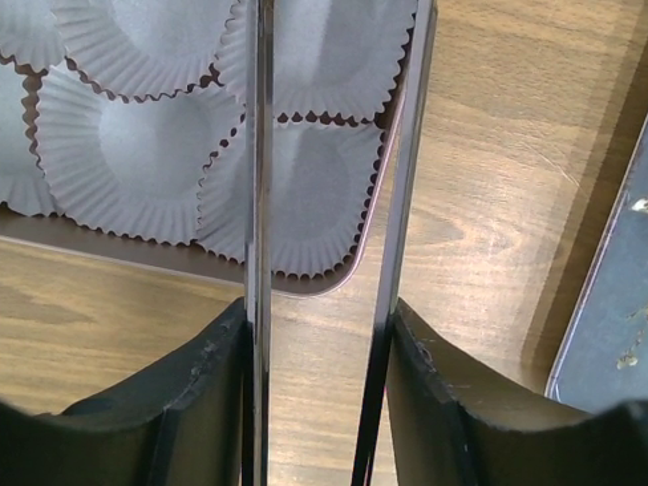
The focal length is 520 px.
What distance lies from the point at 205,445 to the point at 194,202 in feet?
0.45

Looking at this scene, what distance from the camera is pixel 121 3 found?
18.1 centimetres

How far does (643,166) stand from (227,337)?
208 mm

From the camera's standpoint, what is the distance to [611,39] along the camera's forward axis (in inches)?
8.54

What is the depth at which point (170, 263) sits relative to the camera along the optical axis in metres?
0.20

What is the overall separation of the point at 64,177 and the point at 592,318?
0.811ft

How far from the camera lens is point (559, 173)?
234 mm

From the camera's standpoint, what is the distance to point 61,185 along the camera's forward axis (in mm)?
203

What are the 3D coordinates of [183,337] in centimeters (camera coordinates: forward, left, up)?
(25.7, 6.9, -4.7)

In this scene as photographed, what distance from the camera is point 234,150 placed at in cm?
20.0

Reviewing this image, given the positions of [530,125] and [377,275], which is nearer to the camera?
[530,125]

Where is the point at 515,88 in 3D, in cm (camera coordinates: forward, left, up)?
(22.3, -8.3, 6.7)

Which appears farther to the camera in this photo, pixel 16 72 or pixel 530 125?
pixel 530 125

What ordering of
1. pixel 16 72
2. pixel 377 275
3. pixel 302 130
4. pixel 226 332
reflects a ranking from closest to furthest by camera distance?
pixel 226 332, pixel 16 72, pixel 302 130, pixel 377 275

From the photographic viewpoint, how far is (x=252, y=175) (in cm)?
20.5

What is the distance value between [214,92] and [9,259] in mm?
134

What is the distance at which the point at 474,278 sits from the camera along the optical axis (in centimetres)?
25.0

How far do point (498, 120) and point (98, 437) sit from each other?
0.708ft

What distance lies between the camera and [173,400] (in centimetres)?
7.9

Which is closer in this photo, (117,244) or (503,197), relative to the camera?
(117,244)

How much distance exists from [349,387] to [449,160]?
125mm

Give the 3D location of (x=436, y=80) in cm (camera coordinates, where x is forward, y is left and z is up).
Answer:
(22.1, -4.8, 6.9)

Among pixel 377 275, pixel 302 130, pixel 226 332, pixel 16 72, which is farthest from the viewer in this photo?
pixel 377 275
